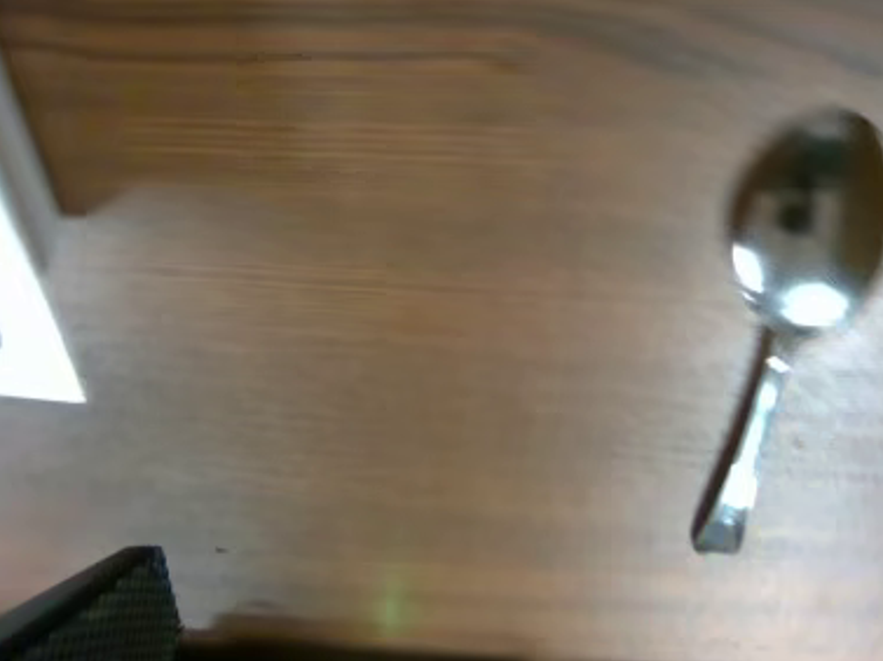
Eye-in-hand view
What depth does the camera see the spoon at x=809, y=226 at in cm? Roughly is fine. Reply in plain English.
Close to 22 centimeters.
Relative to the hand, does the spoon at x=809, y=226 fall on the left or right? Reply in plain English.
It's right for the spoon at x=809, y=226.
